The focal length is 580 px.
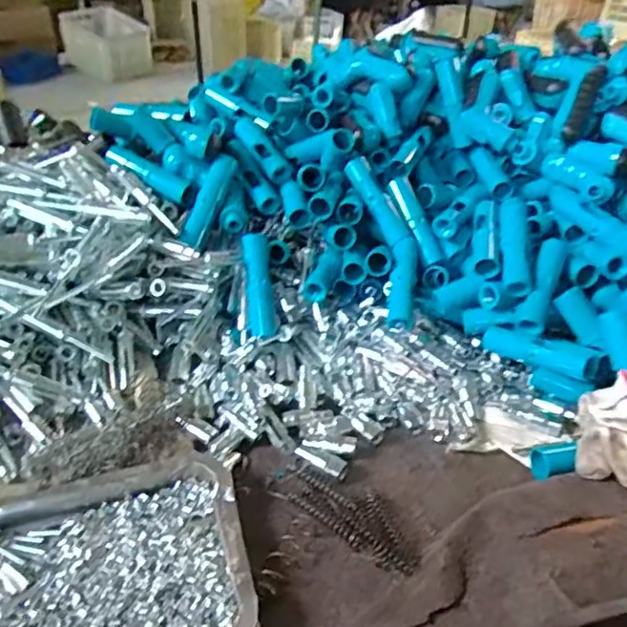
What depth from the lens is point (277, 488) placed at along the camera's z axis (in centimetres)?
53.1

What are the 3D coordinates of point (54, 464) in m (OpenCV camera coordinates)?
(-0.231, 0.135, 0.515)

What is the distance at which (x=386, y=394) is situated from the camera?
0.605 m

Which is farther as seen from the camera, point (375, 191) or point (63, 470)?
point (375, 191)

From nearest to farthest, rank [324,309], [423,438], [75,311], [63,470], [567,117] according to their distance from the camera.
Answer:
[63,470] < [423,438] < [75,311] < [324,309] < [567,117]

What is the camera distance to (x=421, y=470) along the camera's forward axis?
0.556 metres

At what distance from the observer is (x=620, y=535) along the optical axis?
0.446m

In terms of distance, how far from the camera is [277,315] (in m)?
0.697

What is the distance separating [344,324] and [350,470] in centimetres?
19.5

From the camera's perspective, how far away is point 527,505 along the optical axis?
468mm

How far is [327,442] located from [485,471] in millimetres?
153

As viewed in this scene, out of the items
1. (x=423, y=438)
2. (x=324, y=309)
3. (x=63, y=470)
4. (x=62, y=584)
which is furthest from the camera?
(x=324, y=309)

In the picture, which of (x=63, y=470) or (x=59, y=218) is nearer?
(x=63, y=470)

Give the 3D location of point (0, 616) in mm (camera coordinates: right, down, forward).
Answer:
(-226, 219, 414)

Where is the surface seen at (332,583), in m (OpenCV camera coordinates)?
(0.015, 0.212, 0.453)

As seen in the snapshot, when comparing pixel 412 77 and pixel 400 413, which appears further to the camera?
pixel 412 77

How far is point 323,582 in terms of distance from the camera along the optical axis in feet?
1.489

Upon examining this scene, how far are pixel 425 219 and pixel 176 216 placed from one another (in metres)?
0.305

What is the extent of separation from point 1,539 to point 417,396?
400 mm

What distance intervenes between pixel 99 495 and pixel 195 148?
0.419 meters

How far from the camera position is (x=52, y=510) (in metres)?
0.484

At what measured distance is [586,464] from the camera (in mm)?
499

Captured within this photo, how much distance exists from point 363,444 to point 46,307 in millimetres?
353
